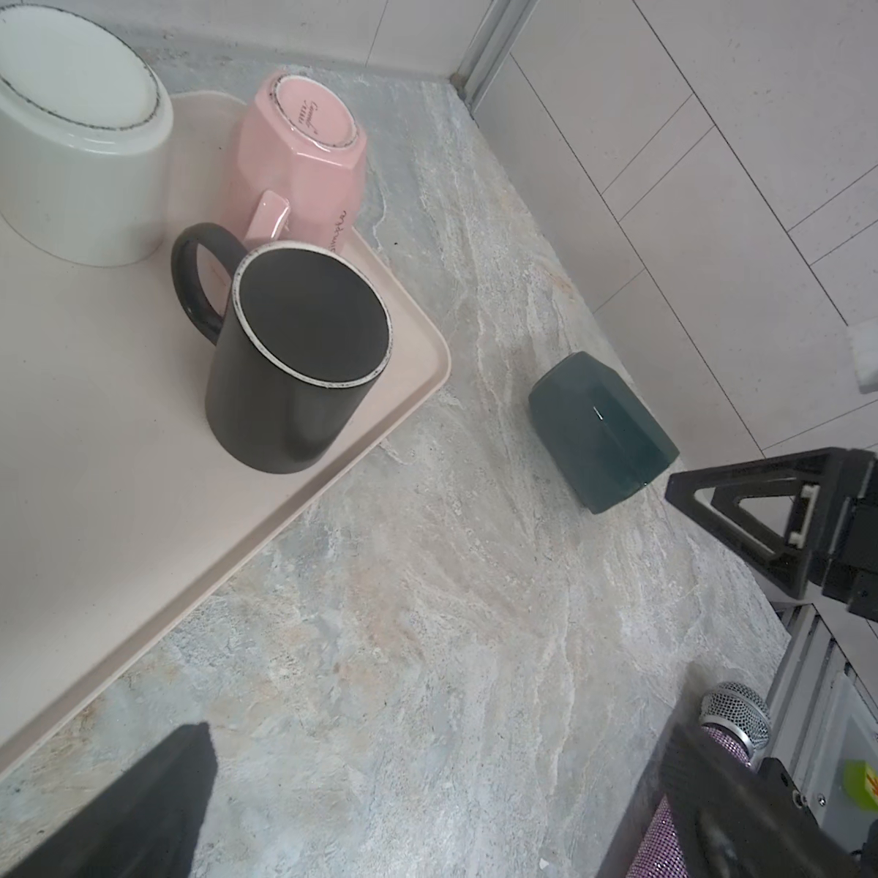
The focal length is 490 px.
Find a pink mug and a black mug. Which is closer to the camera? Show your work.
Pink mug: pixel (294, 196), depth ≈ 26.3 cm
Black mug: pixel (304, 342), depth ≈ 22.7 cm
Comparison: 22.7 < 26.3
Closer: black mug
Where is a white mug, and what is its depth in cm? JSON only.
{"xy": [64, 104], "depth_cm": 22.4}
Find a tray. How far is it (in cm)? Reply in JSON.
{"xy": [11, 507], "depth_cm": 22.6}
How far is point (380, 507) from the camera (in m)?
0.328
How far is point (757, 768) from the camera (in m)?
0.418
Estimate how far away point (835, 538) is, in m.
0.239
